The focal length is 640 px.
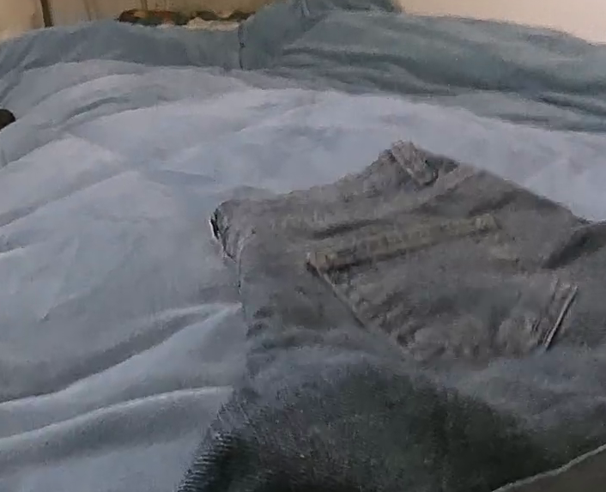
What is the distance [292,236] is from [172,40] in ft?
4.620

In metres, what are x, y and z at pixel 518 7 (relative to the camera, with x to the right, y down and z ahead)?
(0.481, -0.547, 1.290)

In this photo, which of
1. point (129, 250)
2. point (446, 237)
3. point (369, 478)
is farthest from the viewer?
point (129, 250)

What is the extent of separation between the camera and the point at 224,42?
1688 millimetres

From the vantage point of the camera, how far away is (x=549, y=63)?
103.9 cm

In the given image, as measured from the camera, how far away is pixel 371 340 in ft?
0.976

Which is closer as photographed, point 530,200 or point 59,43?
point 530,200

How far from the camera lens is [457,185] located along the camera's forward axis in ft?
1.364

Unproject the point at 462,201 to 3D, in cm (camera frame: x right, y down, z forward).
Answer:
(10.2, -3.2, 40.1)

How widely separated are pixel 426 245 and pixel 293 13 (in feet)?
4.620

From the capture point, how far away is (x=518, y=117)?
3.170 ft

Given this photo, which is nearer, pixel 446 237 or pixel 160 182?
pixel 446 237

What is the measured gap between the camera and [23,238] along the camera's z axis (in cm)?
53.0

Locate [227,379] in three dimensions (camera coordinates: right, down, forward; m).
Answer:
(-0.037, 0.065, 0.306)

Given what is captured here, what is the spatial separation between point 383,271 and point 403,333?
0.175 ft

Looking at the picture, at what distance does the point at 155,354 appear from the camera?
0.337 meters

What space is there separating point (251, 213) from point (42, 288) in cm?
16.0

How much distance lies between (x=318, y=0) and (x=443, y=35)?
495 millimetres

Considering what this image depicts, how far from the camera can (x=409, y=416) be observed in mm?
173

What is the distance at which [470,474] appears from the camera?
0.553 feet

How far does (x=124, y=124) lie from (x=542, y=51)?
74.5cm

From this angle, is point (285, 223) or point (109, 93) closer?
point (285, 223)

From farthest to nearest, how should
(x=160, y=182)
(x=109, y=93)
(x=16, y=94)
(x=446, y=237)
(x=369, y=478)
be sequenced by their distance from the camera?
(x=16, y=94), (x=109, y=93), (x=160, y=182), (x=446, y=237), (x=369, y=478)
